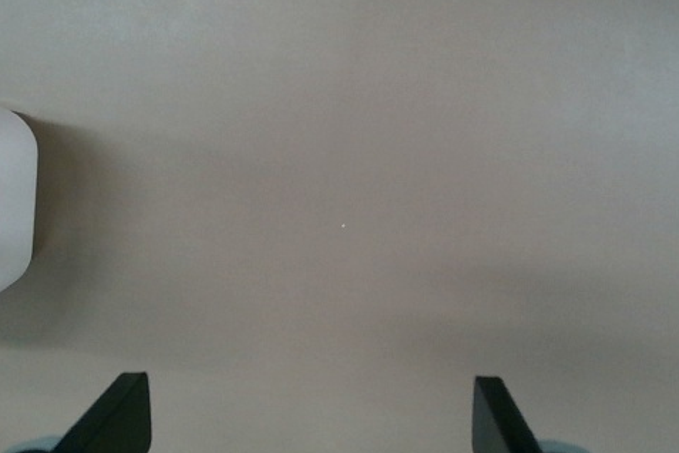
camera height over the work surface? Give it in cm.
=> 60.0 cm.
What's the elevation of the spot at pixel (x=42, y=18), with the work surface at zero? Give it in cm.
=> 0.0 cm.
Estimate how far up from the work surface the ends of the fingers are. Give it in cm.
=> 44.6 cm.
